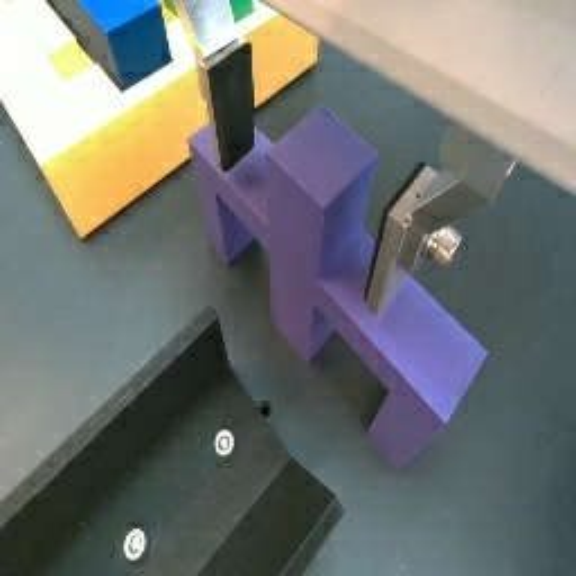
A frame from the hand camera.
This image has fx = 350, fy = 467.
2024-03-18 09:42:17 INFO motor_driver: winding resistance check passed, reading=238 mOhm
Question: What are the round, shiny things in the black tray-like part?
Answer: They are screw heads.

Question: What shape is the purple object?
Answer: It is a blocky, branching shape with a raised square post in the middle and legs pointing down.

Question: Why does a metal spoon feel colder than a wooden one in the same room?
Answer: Metal conducts heat away from your hand faster than wood does.

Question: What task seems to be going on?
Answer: Gripping or placing a purple block

Question: ok so pixel (147, 185) and the black fixture seen at (158, 484), which one is further away from the camera in this shot
Answer: pixel (147, 185)

Question: Depth of pixel (136, 349) from the viewer (centimeters)?
Answer: about 21 cm

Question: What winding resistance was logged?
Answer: 238 mOhm

Question: Give me the range from the camera to the yellow board seen at (127, 147). Give it in centimeters.
Answer: about 23 cm

Question: What depth does the camera see pixel (484, 466) at (centimeters)?
Answer: about 18 cm

